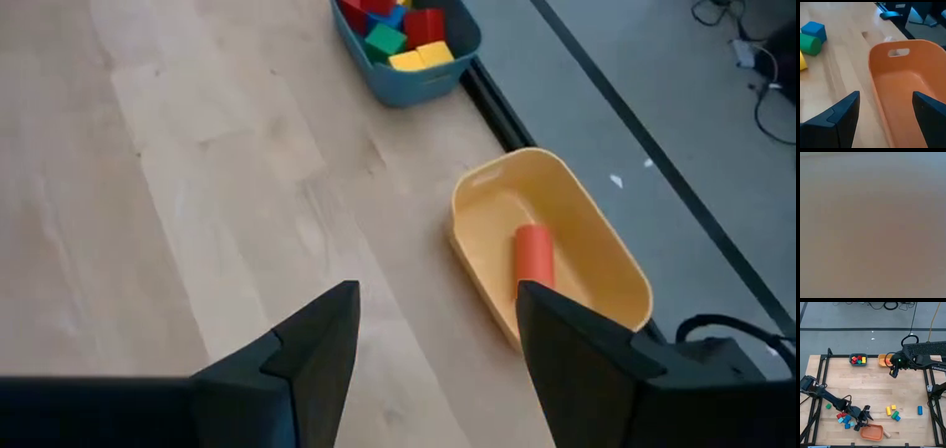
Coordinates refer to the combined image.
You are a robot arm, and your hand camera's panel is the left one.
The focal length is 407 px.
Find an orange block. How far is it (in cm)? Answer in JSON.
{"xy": [533, 254], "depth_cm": 32.2}
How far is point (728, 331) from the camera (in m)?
1.13
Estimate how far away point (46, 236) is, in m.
0.30
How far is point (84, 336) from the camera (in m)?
0.28
